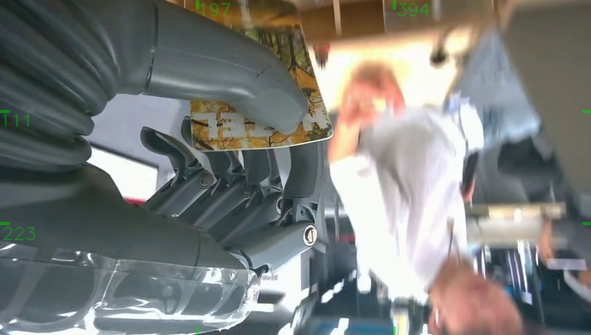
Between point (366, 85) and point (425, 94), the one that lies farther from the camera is point (425, 94).
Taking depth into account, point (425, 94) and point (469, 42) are 16 cm apart.
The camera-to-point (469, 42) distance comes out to 40 cm.
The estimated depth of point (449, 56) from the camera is 43 cm.
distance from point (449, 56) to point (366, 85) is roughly 12 cm
